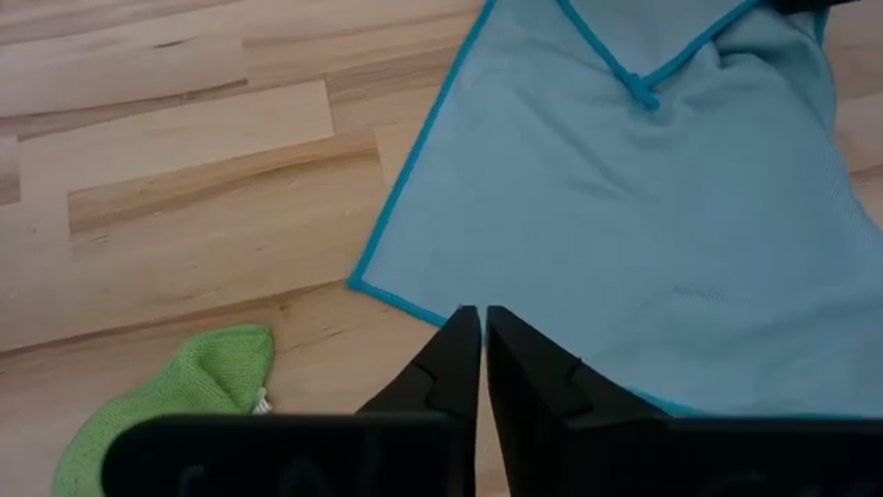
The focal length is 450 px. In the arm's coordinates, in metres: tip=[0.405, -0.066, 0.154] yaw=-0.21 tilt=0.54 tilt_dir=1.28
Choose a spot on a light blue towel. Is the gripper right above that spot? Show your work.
Light blue towel: pixel (624, 202)
Going straight down, the gripper lands at: (449, 334)
Gap right in the image: about 0.109 m
Gap up in the image: about 0.082 m
Image right, in the arm's axes = (cos(yaw), sin(yaw)) = (cos(-0.21), sin(-0.21)) = (0.978, -0.208)
Image up, in the arm's axes = (-sin(yaw), cos(yaw)) = (0.208, 0.978)
Move = gap right * image right + gap up * image up = 0.109 * (0.978, -0.208) + 0.082 * (0.208, 0.978) = (0.124, 0.058) m
Target = tip + move = (0.405, -0.066) + (0.124, 0.058) = (0.529, -0.008) m
Distance to move = sqrt(0.124^2 + 0.058^2) = 0.137 m
Lined up (within 0.02 m)? 0.137 >= 0.02, so no
